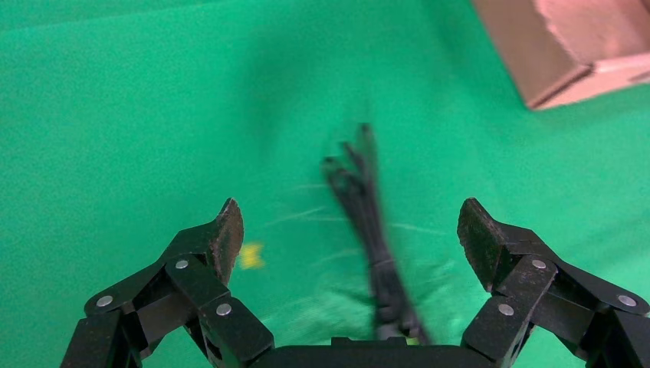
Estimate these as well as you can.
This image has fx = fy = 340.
> Is distance camera to the spot at pixel (474, 18) smaller than 52 centimetres? Return a boolean.
true
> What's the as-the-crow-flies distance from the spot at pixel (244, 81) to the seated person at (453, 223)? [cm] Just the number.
not found
> Can you see the box? Return a boolean.
true
> From where the camera is, is the spot at pixel (71, 198) the more distant one compared to the spot at pixel (151, 300)? Return a boolean.
true
